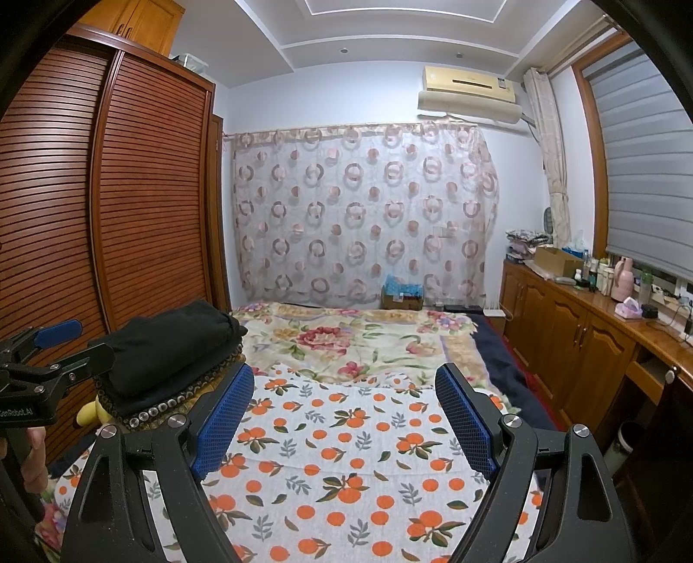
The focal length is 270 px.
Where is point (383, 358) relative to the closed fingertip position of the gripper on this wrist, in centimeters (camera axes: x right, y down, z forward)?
(16.1, 21.8, 106.9)

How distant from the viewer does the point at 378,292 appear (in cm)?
229.3

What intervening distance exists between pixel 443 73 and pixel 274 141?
149.7 centimetres

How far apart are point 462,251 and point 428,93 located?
51.16 inches

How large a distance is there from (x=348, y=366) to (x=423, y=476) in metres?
0.772

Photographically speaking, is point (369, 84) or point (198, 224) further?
point (369, 84)

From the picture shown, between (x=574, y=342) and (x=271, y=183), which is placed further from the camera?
(x=271, y=183)

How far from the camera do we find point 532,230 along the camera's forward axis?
6.270 feet

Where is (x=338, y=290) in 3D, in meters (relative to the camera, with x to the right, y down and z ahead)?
(-0.071, -0.093, 2.341)

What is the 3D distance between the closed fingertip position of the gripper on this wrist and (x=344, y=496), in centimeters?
34.8

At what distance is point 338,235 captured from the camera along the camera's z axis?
2203 millimetres

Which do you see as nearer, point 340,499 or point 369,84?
point 340,499

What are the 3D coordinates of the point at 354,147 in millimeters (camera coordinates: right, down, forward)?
(64, -1220, 1952)

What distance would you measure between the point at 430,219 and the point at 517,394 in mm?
1559

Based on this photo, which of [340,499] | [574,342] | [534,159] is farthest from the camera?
[534,159]

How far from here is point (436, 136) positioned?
182.0cm

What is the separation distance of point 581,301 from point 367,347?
1194mm

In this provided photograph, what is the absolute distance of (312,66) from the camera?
172.2cm

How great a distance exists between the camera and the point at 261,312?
1.697 meters

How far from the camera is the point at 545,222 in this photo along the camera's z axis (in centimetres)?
182.4

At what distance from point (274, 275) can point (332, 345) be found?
1.289 meters

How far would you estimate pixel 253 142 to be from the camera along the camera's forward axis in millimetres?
1993

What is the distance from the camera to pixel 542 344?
1453mm

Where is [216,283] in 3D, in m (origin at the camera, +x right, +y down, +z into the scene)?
(-0.757, -0.102, 1.481)

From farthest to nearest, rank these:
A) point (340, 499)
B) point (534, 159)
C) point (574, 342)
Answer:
point (534, 159) > point (574, 342) > point (340, 499)

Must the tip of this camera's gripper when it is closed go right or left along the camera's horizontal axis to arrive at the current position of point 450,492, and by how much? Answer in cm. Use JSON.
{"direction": "right", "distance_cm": 16.4}

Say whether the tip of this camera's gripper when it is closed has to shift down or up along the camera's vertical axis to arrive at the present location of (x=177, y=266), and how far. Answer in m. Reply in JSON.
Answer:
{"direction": "up", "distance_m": 0.199}
